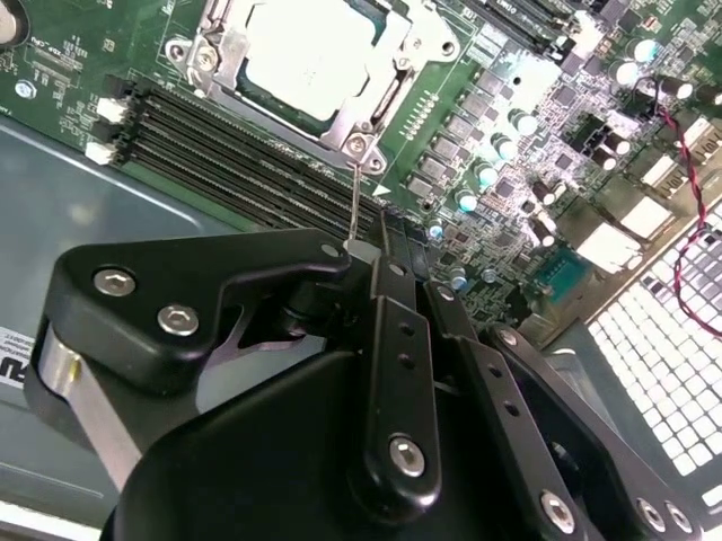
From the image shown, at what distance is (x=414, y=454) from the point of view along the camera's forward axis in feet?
0.208

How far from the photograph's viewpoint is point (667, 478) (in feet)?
0.476

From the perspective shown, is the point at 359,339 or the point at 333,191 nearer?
the point at 359,339

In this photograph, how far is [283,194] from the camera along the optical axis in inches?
8.27

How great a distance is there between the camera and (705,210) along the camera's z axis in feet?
0.569

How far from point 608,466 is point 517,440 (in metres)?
0.025

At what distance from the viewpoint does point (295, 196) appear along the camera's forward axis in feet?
0.691

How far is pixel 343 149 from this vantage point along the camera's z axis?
7.69 inches

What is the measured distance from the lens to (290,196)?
0.211m

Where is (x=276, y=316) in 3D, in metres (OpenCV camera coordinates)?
(-0.020, 0.012, 0.108)

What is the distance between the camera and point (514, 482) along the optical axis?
0.067 metres

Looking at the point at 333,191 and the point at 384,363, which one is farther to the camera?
the point at 333,191

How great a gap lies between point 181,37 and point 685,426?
0.233 meters

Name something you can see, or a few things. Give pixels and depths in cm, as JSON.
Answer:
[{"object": "cpu", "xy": [302, 52], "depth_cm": 17.2}]

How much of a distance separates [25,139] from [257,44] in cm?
11.3

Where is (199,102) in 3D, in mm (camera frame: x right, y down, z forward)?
(-68, -71, 190)

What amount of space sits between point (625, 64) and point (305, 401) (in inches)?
7.15

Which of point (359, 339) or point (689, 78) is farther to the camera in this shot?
point (689, 78)
